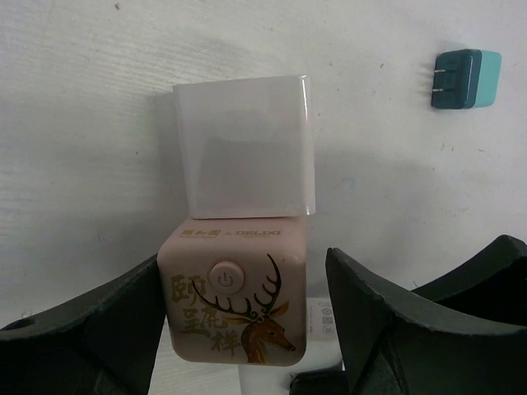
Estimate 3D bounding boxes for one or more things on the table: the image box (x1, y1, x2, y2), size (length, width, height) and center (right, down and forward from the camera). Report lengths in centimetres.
white box: [174, 76, 315, 219]; [5.3, 4.5, 6.2]; [-1.5, -2.3, 14.3] cm

